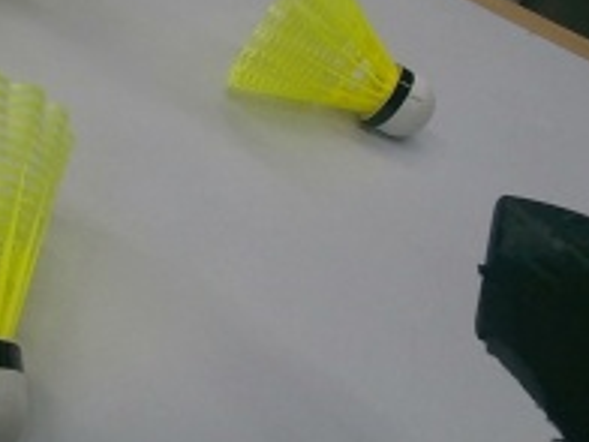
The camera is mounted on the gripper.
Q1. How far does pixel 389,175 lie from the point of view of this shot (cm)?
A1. 26.8 centimeters

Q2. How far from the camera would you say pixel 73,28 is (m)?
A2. 0.265 meters

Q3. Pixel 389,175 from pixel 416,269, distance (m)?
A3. 0.048 meters

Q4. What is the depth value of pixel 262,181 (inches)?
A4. 9.4 inches

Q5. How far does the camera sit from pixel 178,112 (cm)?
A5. 24.9 centimeters

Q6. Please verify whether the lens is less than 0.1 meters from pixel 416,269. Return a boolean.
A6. false

